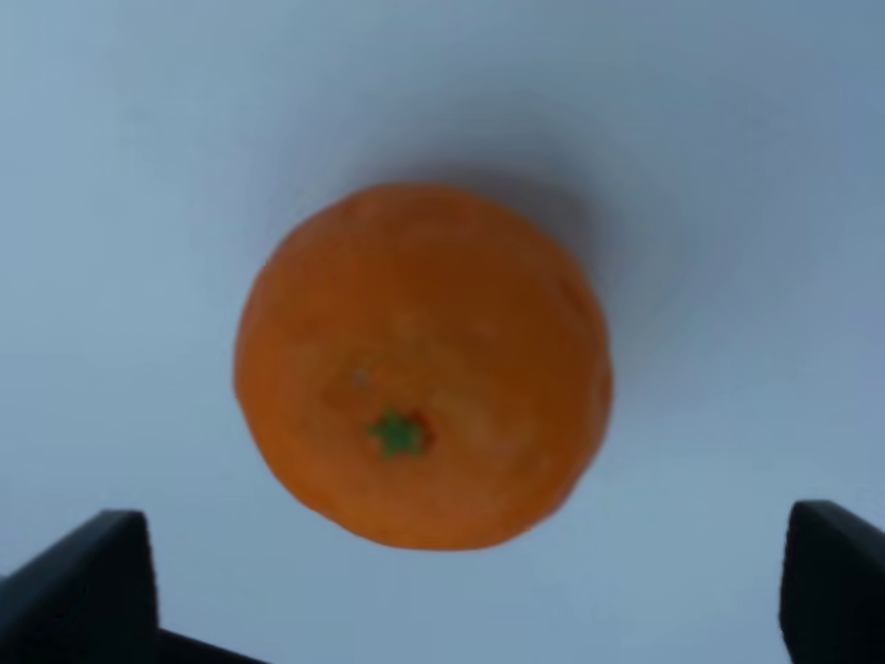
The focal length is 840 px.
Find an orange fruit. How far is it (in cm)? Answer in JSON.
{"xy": [422, 368], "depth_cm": 14.7}
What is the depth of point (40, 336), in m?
0.217
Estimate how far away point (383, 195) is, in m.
0.169
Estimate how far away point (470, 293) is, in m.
0.151
